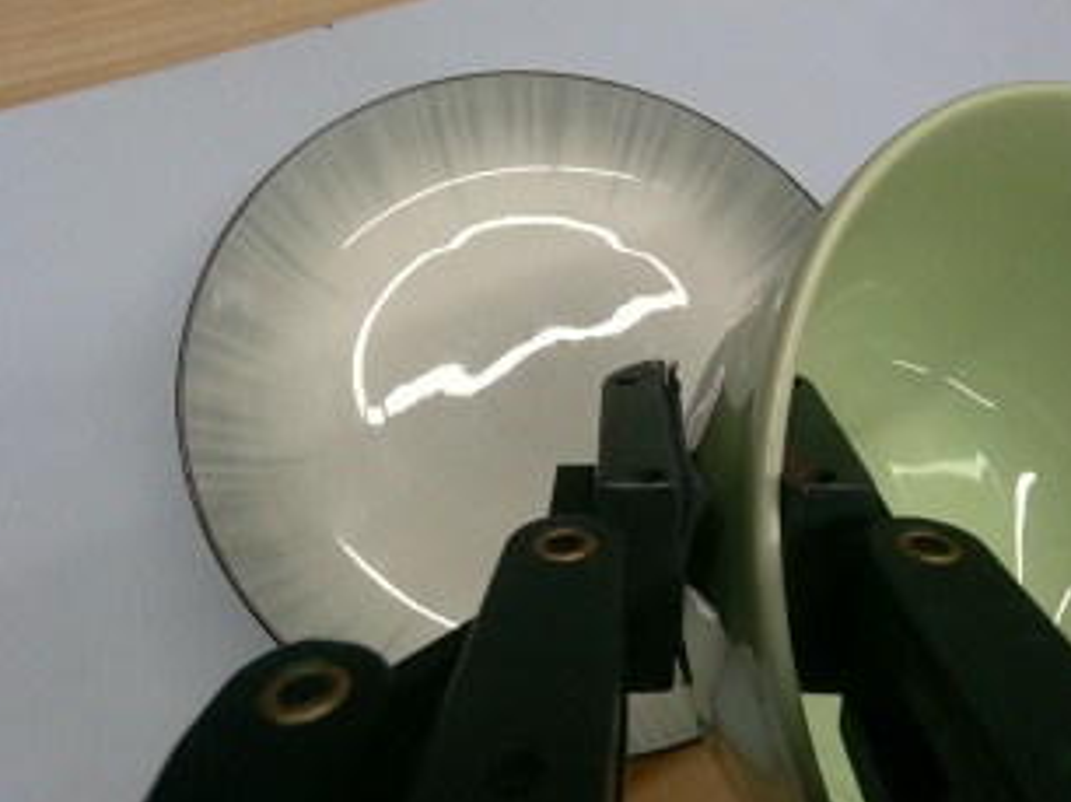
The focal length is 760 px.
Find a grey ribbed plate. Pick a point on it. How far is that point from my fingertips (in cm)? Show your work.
Where the fingertips would meet: at (691, 439), depth ≈ 11.4 cm
Grey ribbed plate: at (519, 232), depth ≈ 22.5 cm
Ahead = object depth - fingertip depth = 22.5 - 11.4 = 11.1 cm
Right of the fingertips ≈ -4.1 cm
Down from the fingertips ≈ -5.4 cm
Total distance = √(ahead² + right² + down²) = √(11.1² + (-4.1)² + (-5.4)²) = 13.0 cm
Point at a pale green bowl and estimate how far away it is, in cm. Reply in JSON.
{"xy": [1062, 313], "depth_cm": 12.7}
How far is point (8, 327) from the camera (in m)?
0.187
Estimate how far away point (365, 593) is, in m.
0.177
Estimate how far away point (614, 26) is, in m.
0.277
